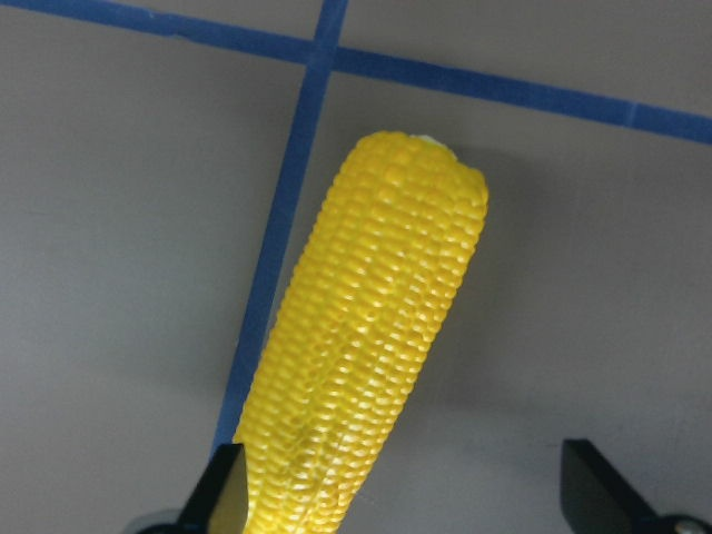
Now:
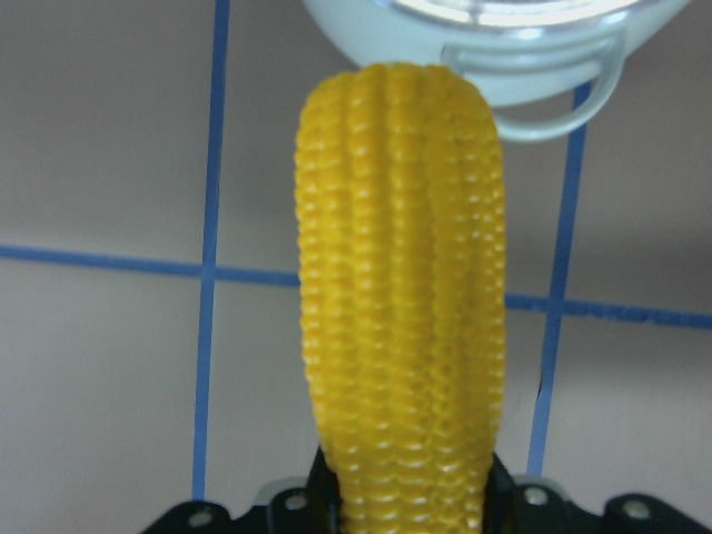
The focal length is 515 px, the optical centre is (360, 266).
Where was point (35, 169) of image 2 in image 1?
out of view
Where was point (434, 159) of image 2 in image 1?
moved
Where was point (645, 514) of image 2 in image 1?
on the gripper
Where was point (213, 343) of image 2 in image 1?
[300, 226]
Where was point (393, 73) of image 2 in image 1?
moved
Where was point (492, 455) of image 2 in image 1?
on the gripper
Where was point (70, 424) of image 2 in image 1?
[24, 339]
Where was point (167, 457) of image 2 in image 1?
[180, 423]
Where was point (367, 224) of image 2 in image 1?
moved
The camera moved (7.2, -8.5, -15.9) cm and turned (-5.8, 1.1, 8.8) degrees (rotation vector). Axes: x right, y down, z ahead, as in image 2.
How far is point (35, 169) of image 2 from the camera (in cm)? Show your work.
Same point in image 1: out of view, so can't triangulate
Depth ≈ 35.6 cm
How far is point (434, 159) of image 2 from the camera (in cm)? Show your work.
Same point in image 1: it moved, so can't triangulate
Depth ≈ 12.0 cm
